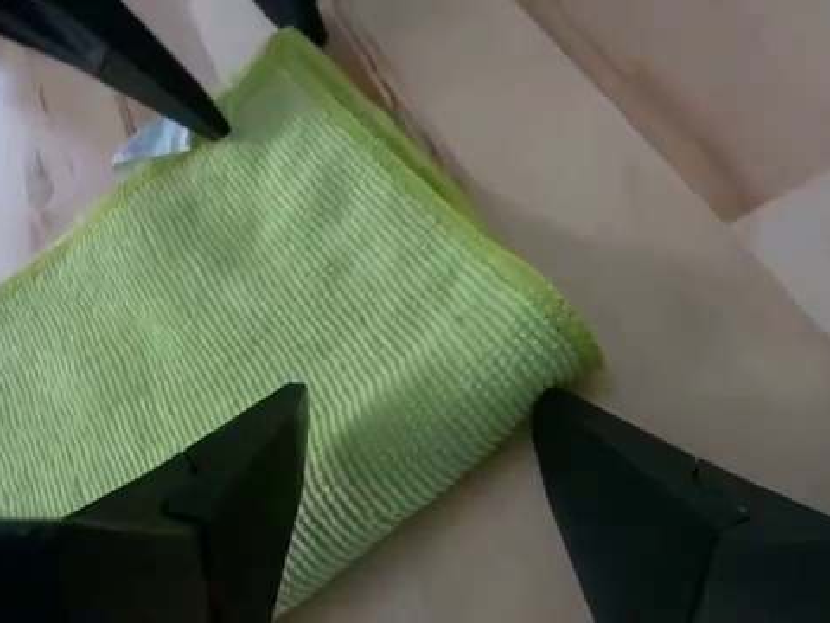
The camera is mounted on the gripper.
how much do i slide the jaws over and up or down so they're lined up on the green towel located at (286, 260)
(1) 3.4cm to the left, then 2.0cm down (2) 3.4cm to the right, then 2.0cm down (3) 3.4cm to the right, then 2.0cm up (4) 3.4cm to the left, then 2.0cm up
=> (4) 3.4cm to the left, then 2.0cm up
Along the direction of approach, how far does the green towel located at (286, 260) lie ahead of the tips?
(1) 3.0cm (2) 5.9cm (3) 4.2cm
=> (3) 4.2cm
